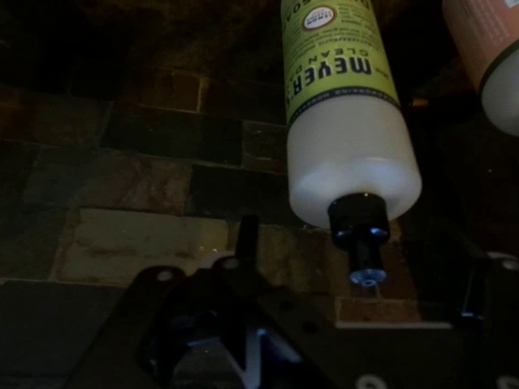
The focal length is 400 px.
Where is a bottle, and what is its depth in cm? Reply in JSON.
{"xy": [354, 176], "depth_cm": 17.3}
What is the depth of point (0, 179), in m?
0.249
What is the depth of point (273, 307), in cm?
9.2
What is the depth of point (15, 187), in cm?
24.8
